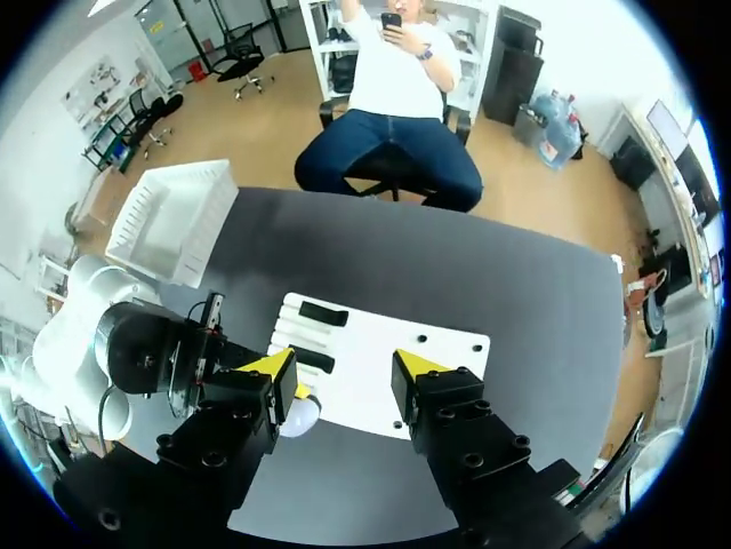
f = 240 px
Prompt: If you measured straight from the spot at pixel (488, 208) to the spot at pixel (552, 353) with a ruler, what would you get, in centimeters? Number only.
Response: 114.4

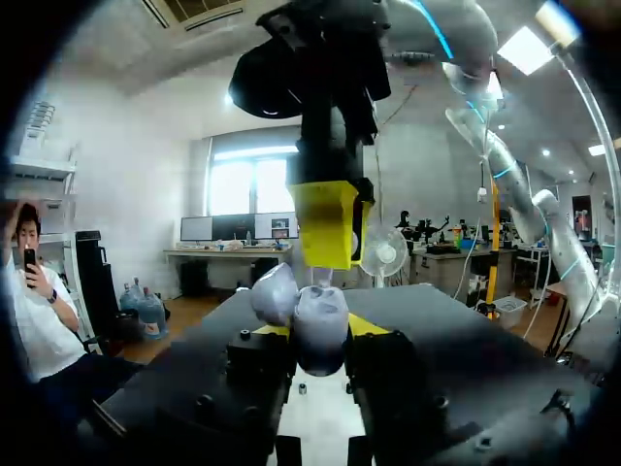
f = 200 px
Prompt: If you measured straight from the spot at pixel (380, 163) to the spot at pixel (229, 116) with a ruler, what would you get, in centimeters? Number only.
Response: 227.6

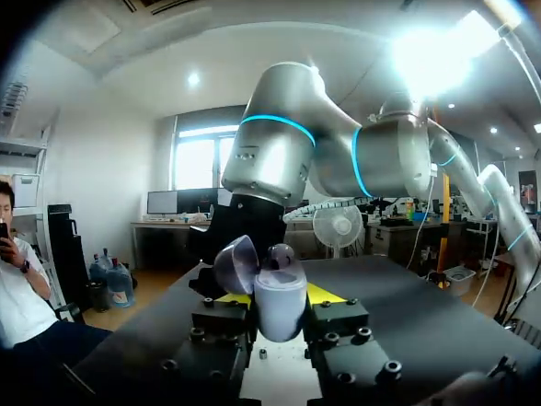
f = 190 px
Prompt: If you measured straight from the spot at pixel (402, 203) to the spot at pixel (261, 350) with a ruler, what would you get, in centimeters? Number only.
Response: 285.6

